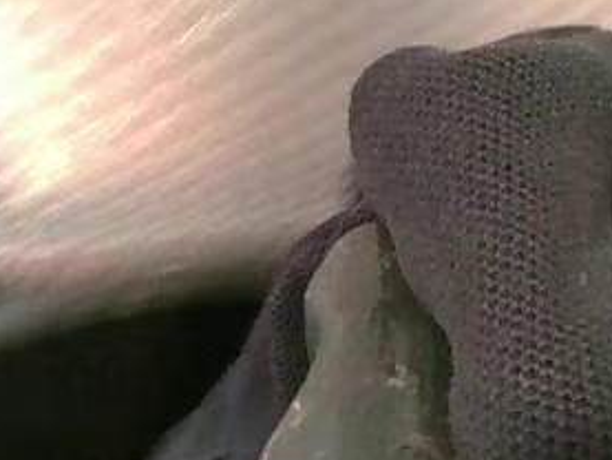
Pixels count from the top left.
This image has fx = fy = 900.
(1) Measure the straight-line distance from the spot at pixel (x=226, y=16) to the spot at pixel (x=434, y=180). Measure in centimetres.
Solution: about 12.0 centimetres
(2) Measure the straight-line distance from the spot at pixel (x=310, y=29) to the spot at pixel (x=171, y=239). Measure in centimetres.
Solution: about 7.6 centimetres
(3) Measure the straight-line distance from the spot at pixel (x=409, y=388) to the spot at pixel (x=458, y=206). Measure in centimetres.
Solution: about 1.5 centimetres
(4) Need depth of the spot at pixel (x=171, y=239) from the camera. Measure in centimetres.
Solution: about 24.1 centimetres
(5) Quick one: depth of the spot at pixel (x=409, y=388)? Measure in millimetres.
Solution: about 68 millimetres
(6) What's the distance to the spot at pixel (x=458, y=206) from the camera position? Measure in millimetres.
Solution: about 71 millimetres
